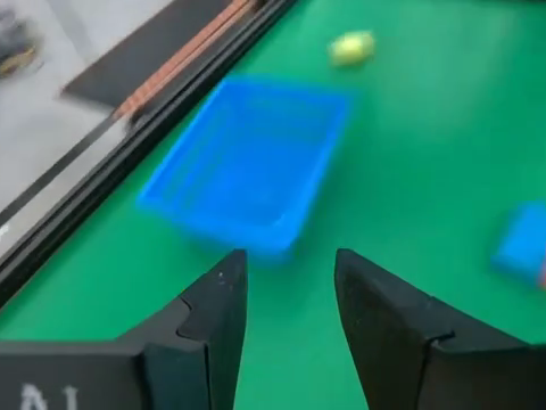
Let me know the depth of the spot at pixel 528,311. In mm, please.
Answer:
Around 245 mm.
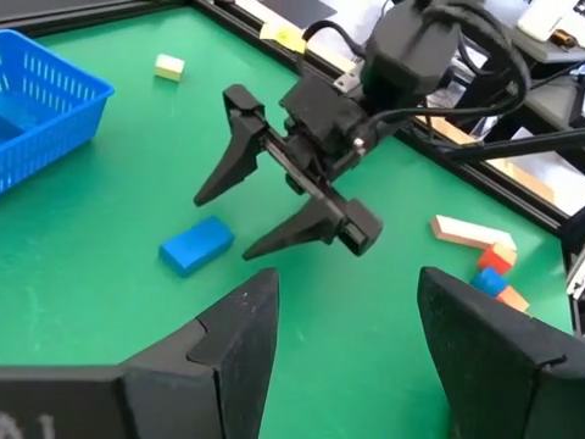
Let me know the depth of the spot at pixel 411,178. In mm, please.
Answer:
Around 564 mm.
